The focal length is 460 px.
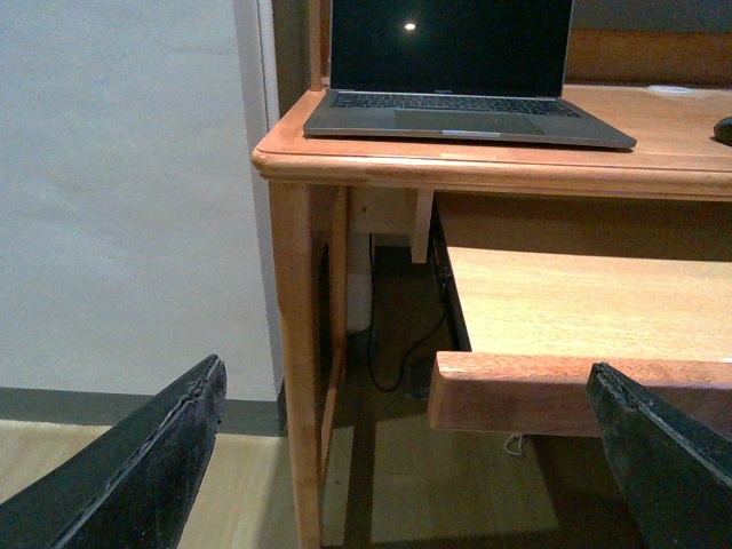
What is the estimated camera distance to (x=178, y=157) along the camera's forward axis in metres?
0.670

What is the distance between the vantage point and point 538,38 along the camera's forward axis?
55.8 centimetres

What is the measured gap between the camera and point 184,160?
67.3 centimetres

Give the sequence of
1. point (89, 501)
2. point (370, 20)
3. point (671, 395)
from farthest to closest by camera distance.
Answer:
point (370, 20), point (671, 395), point (89, 501)

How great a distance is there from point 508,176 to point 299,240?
19.3 centimetres

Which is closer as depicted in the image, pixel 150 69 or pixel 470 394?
pixel 470 394

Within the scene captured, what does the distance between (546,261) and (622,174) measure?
0.299 ft

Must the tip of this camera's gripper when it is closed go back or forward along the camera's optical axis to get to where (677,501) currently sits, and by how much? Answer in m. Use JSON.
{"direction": "back", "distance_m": 0.025}

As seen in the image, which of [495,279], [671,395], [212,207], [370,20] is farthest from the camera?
[212,207]

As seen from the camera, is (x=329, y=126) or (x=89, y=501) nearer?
(x=89, y=501)

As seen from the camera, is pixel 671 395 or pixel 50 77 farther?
pixel 50 77

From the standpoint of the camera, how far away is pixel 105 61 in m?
0.601

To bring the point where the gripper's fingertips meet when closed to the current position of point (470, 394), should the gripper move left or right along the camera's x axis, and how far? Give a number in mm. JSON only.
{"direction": "right", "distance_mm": 48}

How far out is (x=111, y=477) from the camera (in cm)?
6.4

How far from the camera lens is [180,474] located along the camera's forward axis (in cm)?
8.1

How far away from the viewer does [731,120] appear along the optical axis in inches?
18.07

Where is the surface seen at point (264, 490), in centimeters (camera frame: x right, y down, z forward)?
(-19.8, 41.0, 89.2)

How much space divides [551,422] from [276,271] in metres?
0.287

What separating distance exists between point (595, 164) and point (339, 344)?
0.796 m

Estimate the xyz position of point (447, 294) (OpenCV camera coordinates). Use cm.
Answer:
(6.4, 1.0, 35.7)

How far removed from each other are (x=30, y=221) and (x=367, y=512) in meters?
0.779

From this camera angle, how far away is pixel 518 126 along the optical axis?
42.7 centimetres

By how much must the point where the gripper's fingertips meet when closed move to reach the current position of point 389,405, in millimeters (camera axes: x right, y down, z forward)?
(48, 277, 996)

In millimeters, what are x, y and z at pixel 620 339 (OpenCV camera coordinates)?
(171, 39, 304)

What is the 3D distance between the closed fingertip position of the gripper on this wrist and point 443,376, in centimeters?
15.2

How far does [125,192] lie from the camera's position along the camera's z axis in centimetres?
69.7

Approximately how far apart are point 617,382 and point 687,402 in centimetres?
20.4
